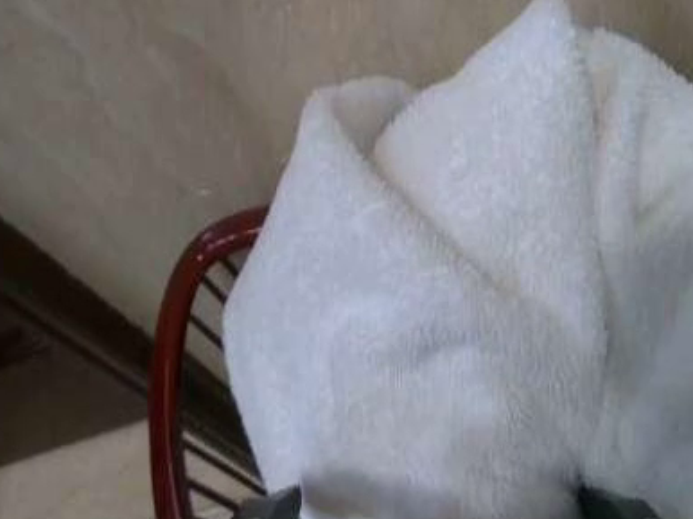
the point at (x=180, y=182) compared to the point at (x=194, y=385), nearer - the point at (x=180, y=182)
viewer distance to the point at (x=142, y=106) - 317 mm
farther object (the point at (x=78, y=336) | the point at (x=83, y=194)) - the point at (x=78, y=336)
farthest of the point at (x=358, y=31) and the point at (x=76, y=223) - the point at (x=76, y=223)
3D dist the point at (x=83, y=194) to the point at (x=76, y=223) - 23 mm
